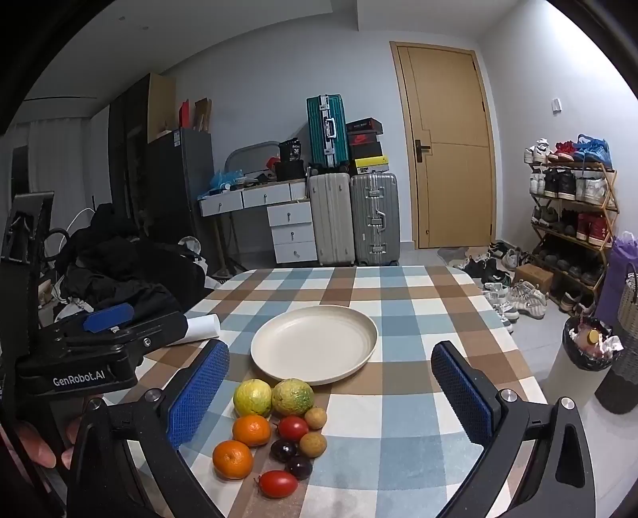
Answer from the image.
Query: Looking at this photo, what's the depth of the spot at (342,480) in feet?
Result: Approximately 0.6 ft.
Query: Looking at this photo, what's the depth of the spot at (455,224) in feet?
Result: Approximately 8.2 ft.
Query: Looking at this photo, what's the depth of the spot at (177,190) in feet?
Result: Approximately 6.7 ft.
